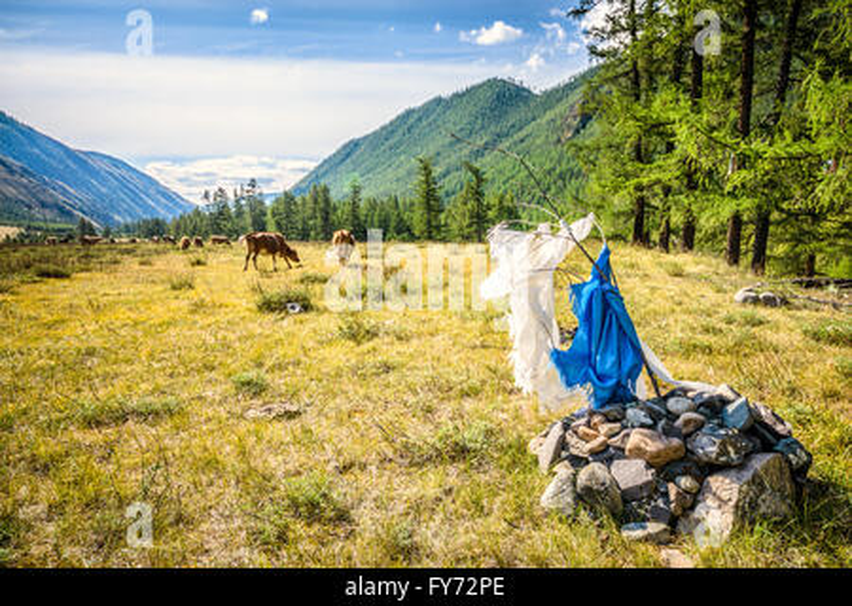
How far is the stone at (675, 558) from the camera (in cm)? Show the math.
Edge pixels: (660, 558), (694, 561)
Physical span ≈ 24.8 cm
Apparent span = √((694 - 660)² + (561 - 558)²) = 34 px
Focal length ≈ 400 px
Distance = focal length · physical span / apparent span = 400 · 24.8 / 34 = 291.8 cm
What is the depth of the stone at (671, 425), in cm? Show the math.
Edge pixels: (656, 427), (682, 427)
Physical span ≈ 22.2 cm
Apparent span = 682 - 656 = 26 px
Distance = focal length · physical span / apparent span = 400 · 22.2 / 26 = 341.5 cm
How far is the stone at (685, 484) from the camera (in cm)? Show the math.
Edge pixels: (674, 478), (700, 488)
Physical span ≈ 21.7 cm
Apparent span = √((700 - 674)² + (488 - 478)²) = 28 px
Distance = focal length · physical span / apparent span = 400 · 21.7 / 28 = 310.0 cm
